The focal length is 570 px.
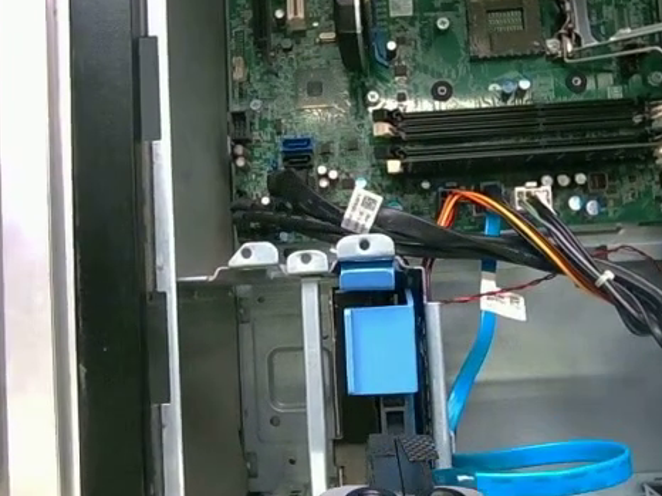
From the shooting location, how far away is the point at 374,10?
12.29 inches

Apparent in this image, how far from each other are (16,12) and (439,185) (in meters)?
0.288

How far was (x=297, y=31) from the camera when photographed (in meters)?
0.321

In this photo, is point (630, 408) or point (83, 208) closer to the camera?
point (83, 208)

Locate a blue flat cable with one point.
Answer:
(534, 468)

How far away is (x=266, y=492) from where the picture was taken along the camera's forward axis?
1.053 ft

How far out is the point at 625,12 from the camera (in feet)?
0.986

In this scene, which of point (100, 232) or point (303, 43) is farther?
point (303, 43)

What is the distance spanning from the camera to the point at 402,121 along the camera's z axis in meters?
0.303

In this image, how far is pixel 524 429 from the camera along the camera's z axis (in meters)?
0.313

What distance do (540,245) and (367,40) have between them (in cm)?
13.4

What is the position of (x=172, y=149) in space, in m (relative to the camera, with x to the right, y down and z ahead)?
(-0.047, -0.030, 0.172)

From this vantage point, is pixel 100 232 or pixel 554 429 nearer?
pixel 100 232

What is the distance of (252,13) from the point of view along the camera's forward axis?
1.059ft

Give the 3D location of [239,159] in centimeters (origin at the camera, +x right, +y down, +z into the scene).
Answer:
(-5.0, -4.8, 31.0)

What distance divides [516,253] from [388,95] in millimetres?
119

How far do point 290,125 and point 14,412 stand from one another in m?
0.237

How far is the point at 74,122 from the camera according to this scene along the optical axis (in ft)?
0.538
